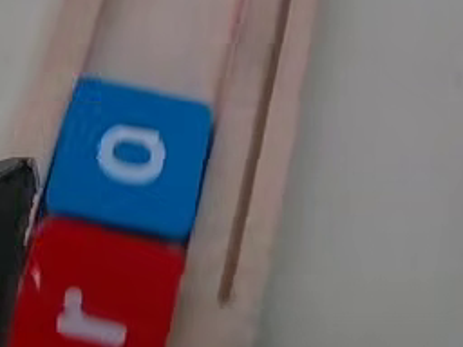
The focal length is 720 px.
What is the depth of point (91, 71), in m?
0.163
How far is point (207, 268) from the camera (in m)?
0.151
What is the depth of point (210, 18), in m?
0.174
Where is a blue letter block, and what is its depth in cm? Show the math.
Location: (134, 143)
Edges: (59, 142), (202, 174)
Span in pixels = √((202 - 59)² + (174 - 142)²) = 147 px
Real span ≈ 3.0 cm
Depth = focal length · real span / span in pixels = 720 · 3.0 / 147 = 14.7 cm
